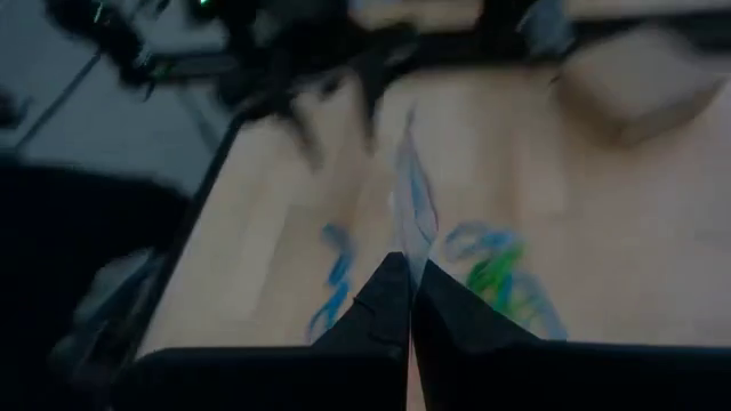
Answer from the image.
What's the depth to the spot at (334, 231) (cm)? Around 41 centimetres.
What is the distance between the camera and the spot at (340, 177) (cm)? Around 46 centimetres.
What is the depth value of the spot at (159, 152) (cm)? Around 163 centimetres.
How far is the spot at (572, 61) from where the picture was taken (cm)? Around 41 centimetres.
